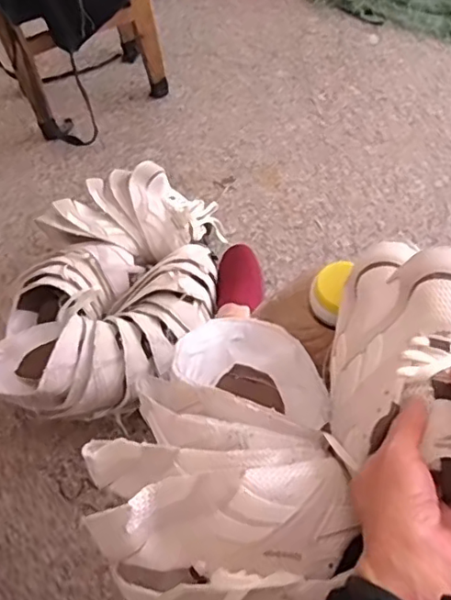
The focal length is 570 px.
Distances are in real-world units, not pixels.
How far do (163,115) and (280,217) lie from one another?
409 mm

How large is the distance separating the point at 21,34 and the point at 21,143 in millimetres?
260

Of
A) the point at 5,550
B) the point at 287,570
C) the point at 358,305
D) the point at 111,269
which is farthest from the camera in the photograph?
the point at 111,269

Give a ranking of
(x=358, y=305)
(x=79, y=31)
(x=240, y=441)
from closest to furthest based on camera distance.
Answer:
(x=240, y=441)
(x=358, y=305)
(x=79, y=31)

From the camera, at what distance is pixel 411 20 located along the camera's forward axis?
139.4 cm

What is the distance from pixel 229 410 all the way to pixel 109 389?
1.372 ft

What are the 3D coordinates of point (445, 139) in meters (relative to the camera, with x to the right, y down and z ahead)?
(0.465, -0.341, 1.186)

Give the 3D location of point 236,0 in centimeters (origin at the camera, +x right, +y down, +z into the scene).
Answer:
(3.1, -82.5, 149.9)

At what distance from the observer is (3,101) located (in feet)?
4.422

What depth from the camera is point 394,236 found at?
1064mm

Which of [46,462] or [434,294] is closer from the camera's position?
[434,294]

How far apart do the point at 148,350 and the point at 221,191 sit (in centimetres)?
43.4

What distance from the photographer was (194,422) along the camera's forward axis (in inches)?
17.38

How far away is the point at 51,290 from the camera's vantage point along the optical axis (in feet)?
3.075

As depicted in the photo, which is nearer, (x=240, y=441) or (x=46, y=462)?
(x=240, y=441)

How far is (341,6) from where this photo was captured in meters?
1.443

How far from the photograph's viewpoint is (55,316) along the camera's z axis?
36.83 inches

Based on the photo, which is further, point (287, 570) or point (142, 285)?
point (142, 285)

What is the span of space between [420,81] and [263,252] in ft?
2.002

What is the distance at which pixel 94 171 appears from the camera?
1.204 m

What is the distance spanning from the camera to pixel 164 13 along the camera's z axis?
58.03 inches

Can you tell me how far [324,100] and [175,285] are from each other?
2.161 feet

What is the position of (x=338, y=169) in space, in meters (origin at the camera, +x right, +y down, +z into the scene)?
(0.235, -0.273, 1.164)
